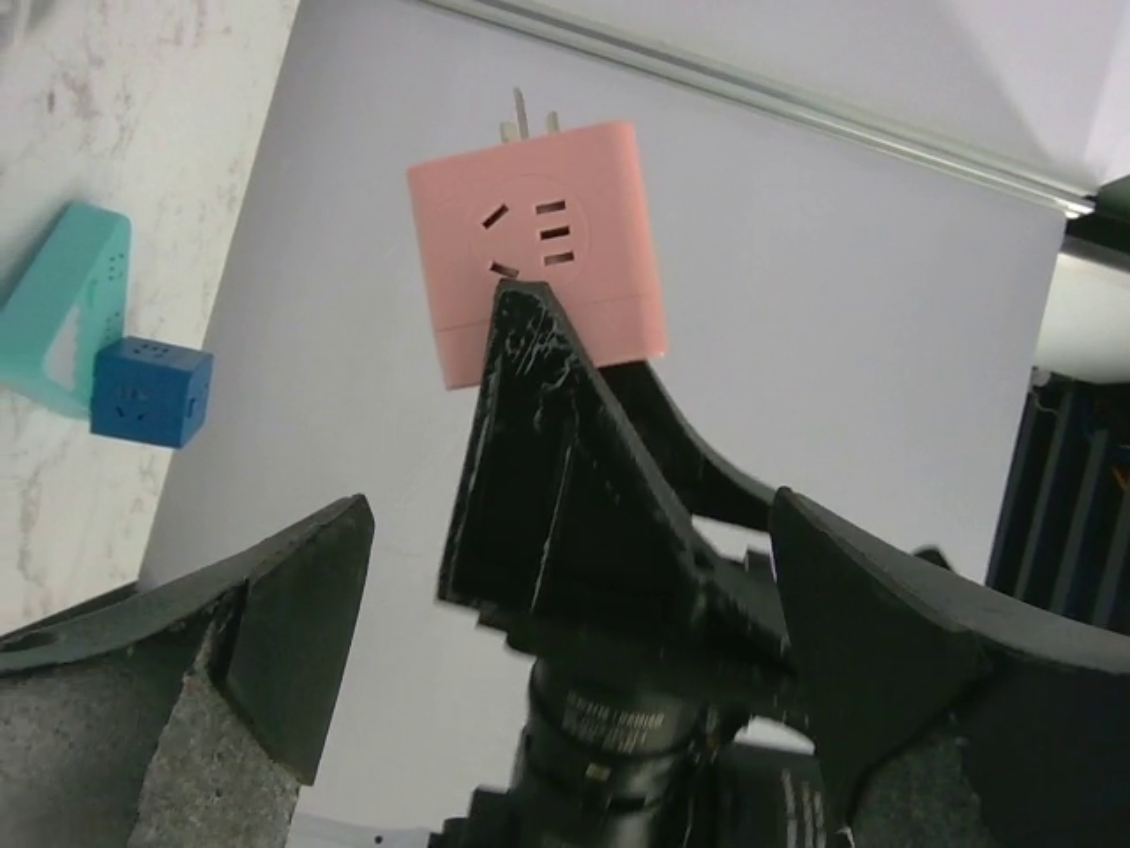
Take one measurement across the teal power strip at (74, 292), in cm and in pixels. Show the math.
Real span ≈ 12.9 cm
Edge pixels: (28, 397), (110, 213)
Span in the image = √((110 - 28)² + (397 - 213)²) = 201 px
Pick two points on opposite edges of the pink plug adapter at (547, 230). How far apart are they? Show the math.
Real span ≈ 5.8 cm
Edge pixels: (421, 252), (646, 214)
Span in the image = √((646 - 421)² + (252 - 214)²) = 228 px
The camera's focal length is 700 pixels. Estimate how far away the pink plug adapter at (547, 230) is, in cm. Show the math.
Depth = focal length · real span / span in the image = 700 · 5.8 / 228 = 17.8 cm
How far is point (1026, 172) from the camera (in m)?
0.831
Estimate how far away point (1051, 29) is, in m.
0.621
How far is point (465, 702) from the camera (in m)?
0.787
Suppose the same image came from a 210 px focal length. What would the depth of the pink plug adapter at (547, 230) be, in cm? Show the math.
Depth = focal length · real span / span in the image = 210 · 5.8 / 228 = 5.3 cm
